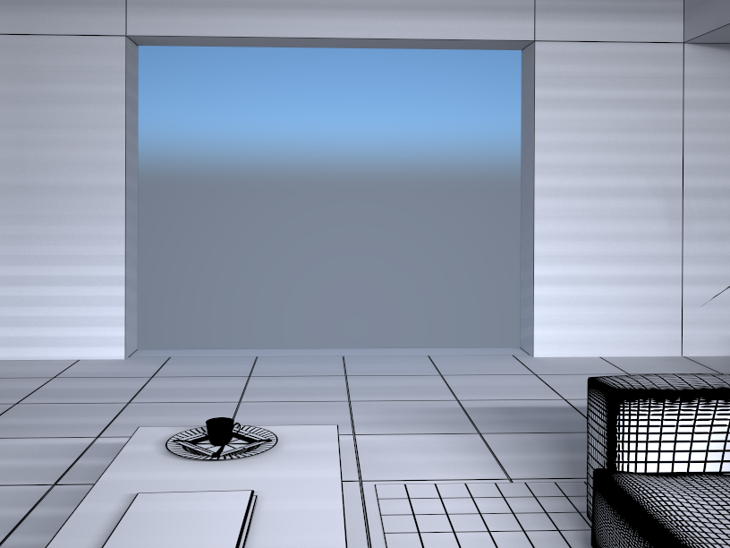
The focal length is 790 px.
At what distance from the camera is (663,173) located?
557 centimetres

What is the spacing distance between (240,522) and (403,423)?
2261 mm

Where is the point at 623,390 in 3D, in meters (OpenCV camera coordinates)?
(0.80, 0.36, 2.49)

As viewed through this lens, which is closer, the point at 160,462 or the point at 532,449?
the point at 160,462

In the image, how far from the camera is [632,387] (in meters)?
2.52

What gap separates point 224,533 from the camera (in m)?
1.77

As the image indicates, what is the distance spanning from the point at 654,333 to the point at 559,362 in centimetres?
77

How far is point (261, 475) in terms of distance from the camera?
219 cm

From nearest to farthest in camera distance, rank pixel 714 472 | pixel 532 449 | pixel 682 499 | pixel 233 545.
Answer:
1. pixel 233 545
2. pixel 682 499
3. pixel 714 472
4. pixel 532 449

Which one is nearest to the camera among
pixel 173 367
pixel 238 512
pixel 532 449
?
pixel 238 512

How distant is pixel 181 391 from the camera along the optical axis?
182 inches

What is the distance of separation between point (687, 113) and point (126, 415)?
421cm

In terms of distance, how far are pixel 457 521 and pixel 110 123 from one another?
12.2ft

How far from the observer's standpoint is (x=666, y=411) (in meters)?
2.49

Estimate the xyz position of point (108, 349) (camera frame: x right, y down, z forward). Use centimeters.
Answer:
(-176, 51, 547)

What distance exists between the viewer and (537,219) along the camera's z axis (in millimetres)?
5548

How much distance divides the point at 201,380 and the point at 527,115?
2.92 meters

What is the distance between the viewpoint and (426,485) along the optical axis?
10.5 feet

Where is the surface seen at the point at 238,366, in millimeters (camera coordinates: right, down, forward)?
(-837, 606, 5287)

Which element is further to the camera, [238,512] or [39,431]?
[39,431]

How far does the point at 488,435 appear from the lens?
12.6ft

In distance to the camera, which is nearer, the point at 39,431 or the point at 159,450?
the point at 159,450

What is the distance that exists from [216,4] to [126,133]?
1.08 meters
